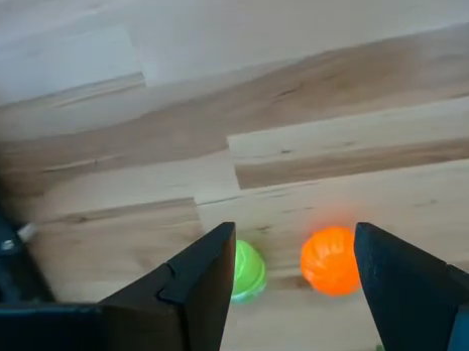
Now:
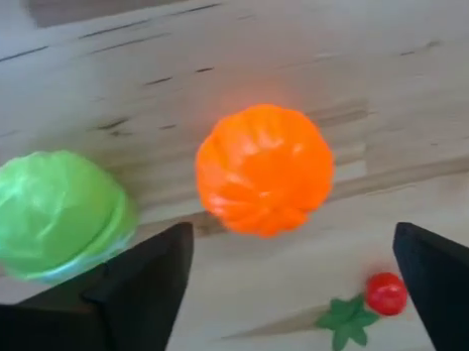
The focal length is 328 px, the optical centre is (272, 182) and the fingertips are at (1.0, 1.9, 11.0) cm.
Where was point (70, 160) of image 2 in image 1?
[244, 246]
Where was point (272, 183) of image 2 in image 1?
[337, 269]
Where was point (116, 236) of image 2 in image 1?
[260, 284]
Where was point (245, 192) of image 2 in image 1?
[323, 271]
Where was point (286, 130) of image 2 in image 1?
[345, 244]
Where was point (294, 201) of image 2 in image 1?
[346, 279]
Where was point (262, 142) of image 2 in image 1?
[333, 249]
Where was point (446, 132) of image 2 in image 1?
[450, 247]
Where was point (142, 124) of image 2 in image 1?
[276, 229]
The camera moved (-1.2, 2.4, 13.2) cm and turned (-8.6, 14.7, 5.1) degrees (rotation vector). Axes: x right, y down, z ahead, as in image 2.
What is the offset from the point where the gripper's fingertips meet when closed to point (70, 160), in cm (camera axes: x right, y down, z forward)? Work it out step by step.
Match in image 1: (244, 246)
Lens distortion: small
Corrected for the turn = (244, 246) rotated by (8.6, -14.7, -5.1) degrees = (161, 204)
Disparity in x = 161 - 70 = 91 px
Pixels from centre = 161 - 272 = -111 px
Depth = (focal length * move right - pixels from centre * move ahead) / disparity = (328 * (-1.2) - (-111) * 13.2) / 91 = (-393.6 - (-1465.2)) / 91 = 1071.6 / 91 = 11.8 cm
Right of the camera = (x - centre x) * depth / focal length = (70 - 272) * 11.8 / 328 = -7.3 cm
Down from the camera = (y - centre y) * depth / focal length = (160 - 182) * 11.8 / 328 = -0.8 cm
Offset = (right, down, depth) - fingertips = (-7.3, -0.8, 11.8) - (1.0, 1.9, 11.0) = (-8.3, -2.7, 0.8) cm
Is that point where the fingertips would close? no
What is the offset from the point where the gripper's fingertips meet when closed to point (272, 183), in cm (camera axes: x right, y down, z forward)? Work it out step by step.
Match in image 1: (337, 269)
Lens distortion: small
Corrected for the turn = (337, 269) rotated by (8.6, -14.7, -5.1) degrees = (256, 214)
Disparity in y = 214 - 183 = 31 px
Pixels from centre = 214 - 182 = 32 px
Depth = (focal length * move down - pixels from centre * move ahead) / disparity = (328 * 2.4 - 32 * 13.2) / 31 = (787.2 - 422.4) / 31 = 364.8 / 31 = 11.8 cm
Right of the camera = (x - centre x) * depth / focal length = (272 - 272) * 11.8 / 328 = 0.0 cm
Down from the camera = (y - centre y) * depth / focal length = (183 - 182) * 11.8 / 328 = 0.0 cm
Offset = (right, down, depth) - fingertips = (0.0, 0.0, 11.8) - (1.0, 1.9, 11.0) = (-1.0, -1.9, 0.8) cm
Is that point where the fingertips would close? maybe
